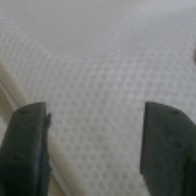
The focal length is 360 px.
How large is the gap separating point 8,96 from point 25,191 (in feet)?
0.374

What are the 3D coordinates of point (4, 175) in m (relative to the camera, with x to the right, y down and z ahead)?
(-0.019, 0.016, 0.072)

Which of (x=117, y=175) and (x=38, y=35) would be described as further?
(x=38, y=35)

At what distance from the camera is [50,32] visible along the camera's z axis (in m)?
0.208

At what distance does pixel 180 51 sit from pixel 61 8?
0.292 feet

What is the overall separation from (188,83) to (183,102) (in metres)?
0.010

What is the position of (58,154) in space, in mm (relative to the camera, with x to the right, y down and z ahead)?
(-18, 25, 155)

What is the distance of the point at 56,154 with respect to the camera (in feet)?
0.510

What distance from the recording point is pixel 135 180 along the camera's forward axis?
5.73 inches

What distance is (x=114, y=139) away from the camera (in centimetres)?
15.3

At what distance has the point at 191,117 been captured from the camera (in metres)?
0.153

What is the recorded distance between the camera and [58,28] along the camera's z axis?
0.693 ft

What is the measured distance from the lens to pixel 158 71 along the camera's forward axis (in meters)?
0.163

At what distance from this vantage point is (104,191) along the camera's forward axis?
14.6 cm

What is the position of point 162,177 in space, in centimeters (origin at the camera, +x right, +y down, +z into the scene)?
(1.5, 1.9, 8.6)

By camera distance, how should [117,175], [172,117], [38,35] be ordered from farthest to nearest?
[38,35] → [117,175] → [172,117]

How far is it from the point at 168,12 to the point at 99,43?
0.163 feet

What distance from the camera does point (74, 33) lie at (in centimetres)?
20.9

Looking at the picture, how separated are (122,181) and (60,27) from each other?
106 millimetres

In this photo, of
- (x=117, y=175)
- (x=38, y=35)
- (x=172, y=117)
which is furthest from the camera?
(x=38, y=35)

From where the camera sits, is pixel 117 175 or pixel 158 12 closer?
pixel 117 175

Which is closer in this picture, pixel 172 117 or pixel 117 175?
pixel 172 117
